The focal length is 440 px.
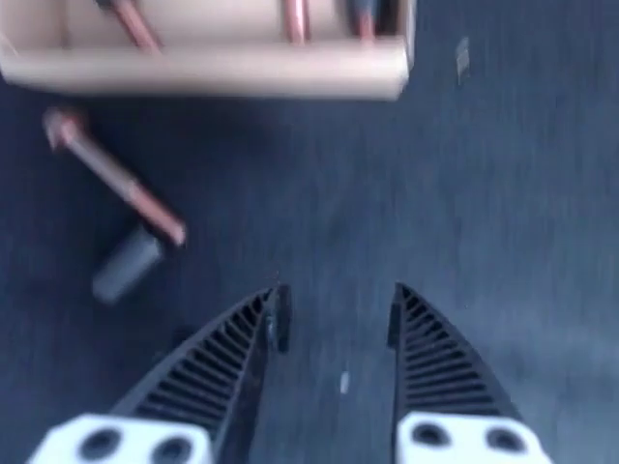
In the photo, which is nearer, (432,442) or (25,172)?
(432,442)

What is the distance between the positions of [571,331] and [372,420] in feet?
0.350

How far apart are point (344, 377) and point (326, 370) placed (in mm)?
10

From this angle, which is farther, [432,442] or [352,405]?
[352,405]

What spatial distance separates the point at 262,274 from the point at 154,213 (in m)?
0.063

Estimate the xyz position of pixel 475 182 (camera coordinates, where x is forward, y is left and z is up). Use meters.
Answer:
(0.210, -0.081, 0.021)

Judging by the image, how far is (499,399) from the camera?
0.086 m

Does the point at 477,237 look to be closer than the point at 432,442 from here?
No

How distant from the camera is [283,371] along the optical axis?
0.231 metres

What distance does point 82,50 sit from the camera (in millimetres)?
225

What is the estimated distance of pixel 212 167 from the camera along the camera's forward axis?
0.735 ft

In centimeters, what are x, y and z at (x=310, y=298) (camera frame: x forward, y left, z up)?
(22.5, -0.4, -3.7)

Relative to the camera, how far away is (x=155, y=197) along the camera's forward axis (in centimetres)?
22.9

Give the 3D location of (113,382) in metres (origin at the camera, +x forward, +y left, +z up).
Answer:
(0.243, 0.105, -0.086)

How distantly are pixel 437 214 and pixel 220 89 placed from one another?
0.122 meters

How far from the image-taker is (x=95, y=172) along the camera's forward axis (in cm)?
23.1

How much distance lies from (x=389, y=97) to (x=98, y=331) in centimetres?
19.6

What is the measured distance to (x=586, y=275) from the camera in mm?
208

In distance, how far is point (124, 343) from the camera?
0.787ft

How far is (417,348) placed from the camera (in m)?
0.100
